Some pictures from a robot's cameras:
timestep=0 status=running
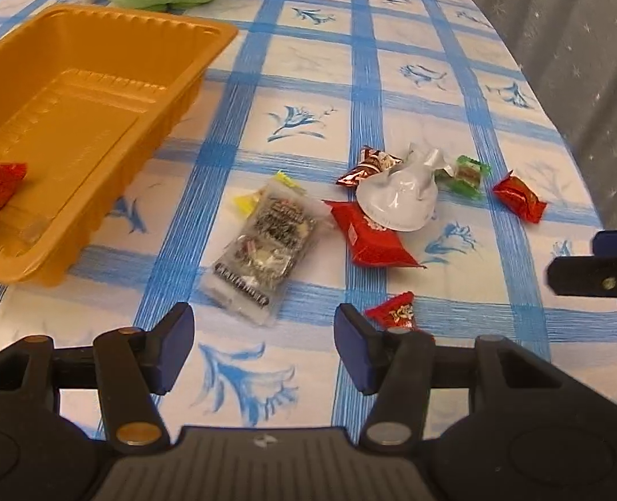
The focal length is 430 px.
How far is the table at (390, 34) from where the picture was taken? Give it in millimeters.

463

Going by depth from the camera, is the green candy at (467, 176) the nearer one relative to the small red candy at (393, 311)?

No

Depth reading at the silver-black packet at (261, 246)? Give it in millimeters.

240

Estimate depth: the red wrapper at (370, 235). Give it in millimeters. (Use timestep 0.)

249

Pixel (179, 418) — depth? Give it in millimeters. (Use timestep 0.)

199

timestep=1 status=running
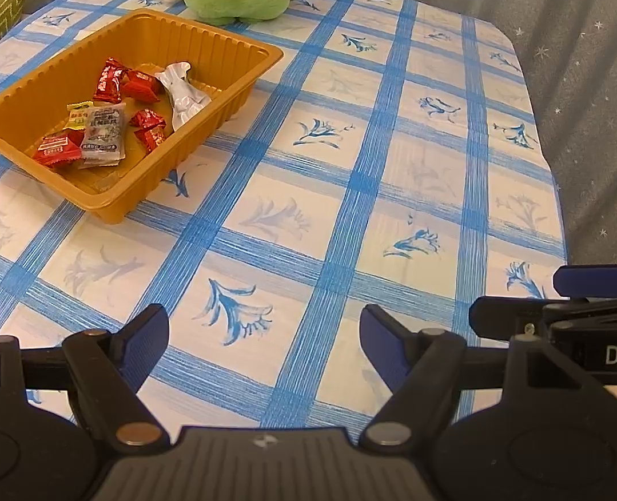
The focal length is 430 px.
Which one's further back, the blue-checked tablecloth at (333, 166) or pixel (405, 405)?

blue-checked tablecloth at (333, 166)

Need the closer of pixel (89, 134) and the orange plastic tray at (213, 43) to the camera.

pixel (89, 134)

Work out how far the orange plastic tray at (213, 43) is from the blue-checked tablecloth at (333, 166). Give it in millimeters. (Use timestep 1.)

197

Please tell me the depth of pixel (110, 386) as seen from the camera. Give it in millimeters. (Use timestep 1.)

70

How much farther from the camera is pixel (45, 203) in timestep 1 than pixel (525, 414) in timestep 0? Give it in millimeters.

269

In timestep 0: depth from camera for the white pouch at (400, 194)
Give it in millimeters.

265

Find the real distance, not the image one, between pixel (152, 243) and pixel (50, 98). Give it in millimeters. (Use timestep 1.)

214

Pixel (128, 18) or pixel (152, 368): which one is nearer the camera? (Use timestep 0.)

pixel (152, 368)

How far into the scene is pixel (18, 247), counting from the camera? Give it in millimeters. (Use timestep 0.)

236

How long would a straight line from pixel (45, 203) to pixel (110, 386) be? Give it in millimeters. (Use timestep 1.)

340

